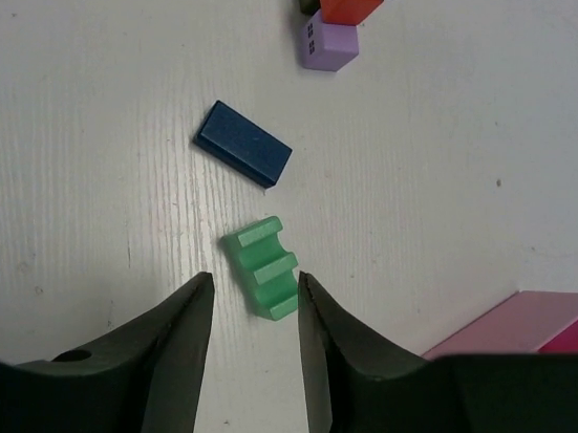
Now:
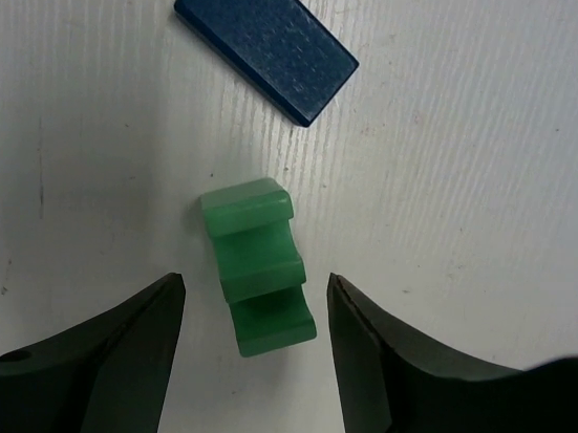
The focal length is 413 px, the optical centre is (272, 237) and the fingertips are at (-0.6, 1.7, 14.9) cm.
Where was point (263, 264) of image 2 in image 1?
[271, 259]
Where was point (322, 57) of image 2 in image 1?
[273, 149]
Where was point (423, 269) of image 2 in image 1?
[357, 260]
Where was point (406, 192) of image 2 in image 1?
[334, 215]
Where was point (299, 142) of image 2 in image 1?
[270, 198]
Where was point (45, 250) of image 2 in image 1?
[133, 289]
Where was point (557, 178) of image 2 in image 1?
[410, 193]
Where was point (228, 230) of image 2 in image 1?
[246, 242]
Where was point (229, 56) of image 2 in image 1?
[227, 156]
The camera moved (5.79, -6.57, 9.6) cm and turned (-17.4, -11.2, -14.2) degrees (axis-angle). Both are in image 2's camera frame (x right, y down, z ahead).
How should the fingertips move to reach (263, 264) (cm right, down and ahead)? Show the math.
In image 1: (271, 259)
Lens distortion: small
With the camera's turn undone = (271, 259) rotated by (17.4, 11.2, 14.2) degrees = (364, 141)
Parallax in y = 141 - 264 = -123 px
Pixels from centre = 141 - 237 = -96 px
Depth = (focal length * move down - pixels from centre * move ahead) / parallax = (413 * (-6.57) - (-96) * 9.6) / (-123) = (-2713.41 - (-921.6)) / (-123) = -1791.81 / (-123) = 14.6 cm
Right of the camera = (x - centre x) * depth / focal length = (263 - 272) * 14.6 / 413 = -0.3 cm
Down from the camera = (y - centre y) * depth / focal length = (264 - 237) * 14.6 / 413 = 1.0 cm
From the fingertips = (right, down, depth) - fingertips = (-0.3, 1.0, 14.6) - (-0.6, 1.7, 14.9) = (0.3, -0.7, -0.3) cm
Between the fingers? yes
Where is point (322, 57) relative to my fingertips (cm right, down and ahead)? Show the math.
In image 1: (273, 149)
Lens distortion: small
With the camera's turn undone = (273, 149) rotated by (17.4, 11.2, 14.2) degrees = (402, 15)
Parallax in x = 402 - 322 = 80 px
Pixels from centre = 402 - 272 = 130 px
Depth = (focal length * move right - pixels from centre * move ahead) / parallax = (413 * 5.79 - 130 * 9.6) / 80 = (2391.27 - 1248) / 80 = 1143.27 / 80 = 14.3 cm
Right of the camera = (x - centre x) * depth / focal length = (322 - 272) * 14.3 / 413 = 1.7 cm
Down from the camera = (y - centre y) * depth / focal length = (57 - 237) * 14.3 / 413 = -6.2 cm
From the fingertips = (right, down, depth) - fingertips = (1.7, -6.2, 14.3) - (-0.6, 1.7, 14.9) = (2.3, -7.9, -0.6) cm
Between the fingers? no
